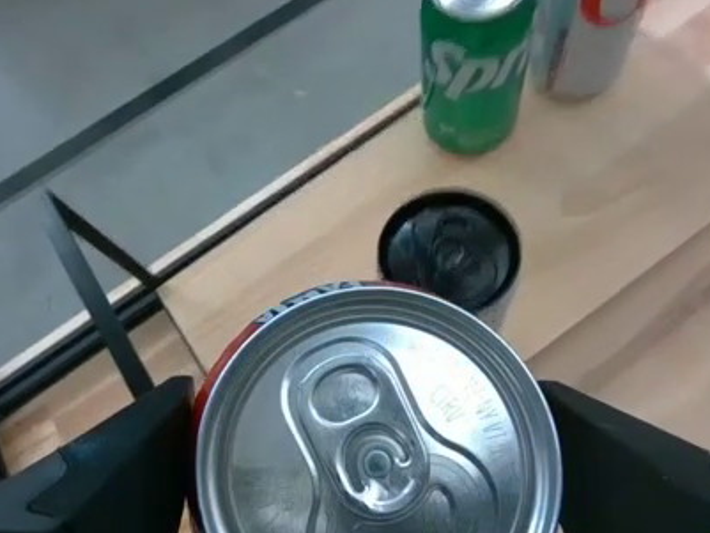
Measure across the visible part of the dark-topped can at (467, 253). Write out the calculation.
Physical size ≈ 5.4 cm
Opposite edges: (389, 218), (517, 276)
Size in the image = √((517 - 389)² + (276 - 218)²) = 141 px
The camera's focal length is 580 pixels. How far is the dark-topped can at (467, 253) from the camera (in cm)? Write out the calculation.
Distance from the camera = focal length × physical size / size in the image = 580 × 5.4 / 141 = 22.2 cm
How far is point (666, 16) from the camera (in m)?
0.480
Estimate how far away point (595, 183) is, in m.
0.387
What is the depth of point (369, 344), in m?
0.090
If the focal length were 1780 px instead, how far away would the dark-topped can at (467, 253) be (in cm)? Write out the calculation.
Distance from the camera = focal length × physical size / size in the image = 1780 × 5.4 / 141 = 68.2 cm
